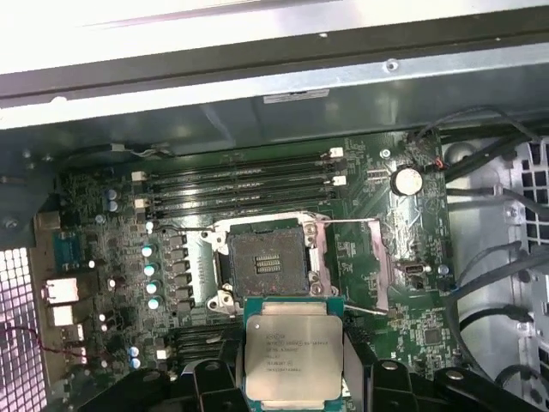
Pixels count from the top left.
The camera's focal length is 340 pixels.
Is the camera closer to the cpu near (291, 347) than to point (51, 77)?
nope
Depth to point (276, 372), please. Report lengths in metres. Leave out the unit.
0.144
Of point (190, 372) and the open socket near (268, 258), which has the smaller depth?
point (190, 372)
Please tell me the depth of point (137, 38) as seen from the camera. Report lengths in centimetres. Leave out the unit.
28.4
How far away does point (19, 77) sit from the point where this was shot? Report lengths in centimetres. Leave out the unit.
11.7
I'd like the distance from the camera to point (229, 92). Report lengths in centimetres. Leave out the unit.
11.7
